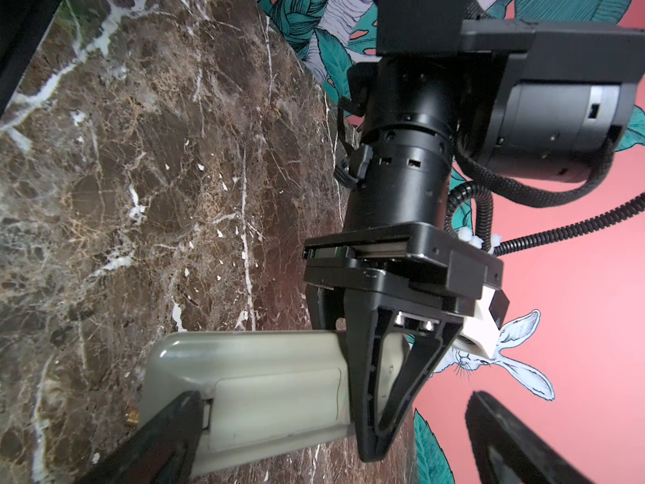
- Can you tell how far the surface at <48, 34> is from the camera (centimeters)? Return JSON.
- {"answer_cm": 21.9}
- camera to the surface at <199, 343> distance pls
(in centimeters) Return JSON.
- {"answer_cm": 10.2}
- In terms of depth, which comes first from the camera: the surface at <292, 188> or the surface at <331, 45>? Return JSON.
- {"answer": "surface at <292, 188>"}
- Where along the depth axis is the surface at <210, 245>, counting from the camera (centimeters)? Return JSON.
- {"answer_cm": 28.8}
- Ranking the surface at <636, 383> and the surface at <152, 271> by distance from the camera, which comes out farther? Return JSON.
- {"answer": "surface at <636, 383>"}
